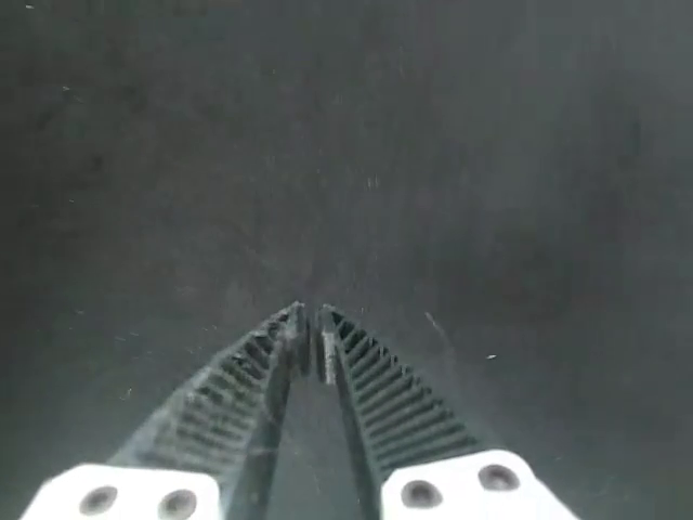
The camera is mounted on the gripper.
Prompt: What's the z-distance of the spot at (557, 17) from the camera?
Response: Around 24.1 cm.

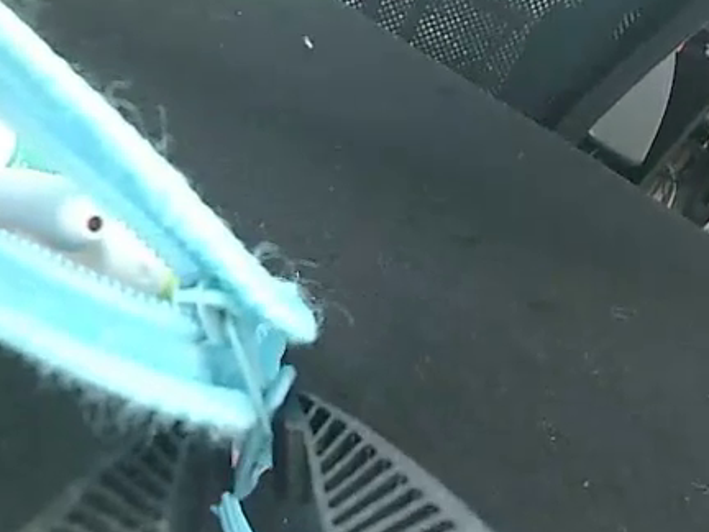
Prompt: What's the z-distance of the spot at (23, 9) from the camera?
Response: Around 35.4 cm.

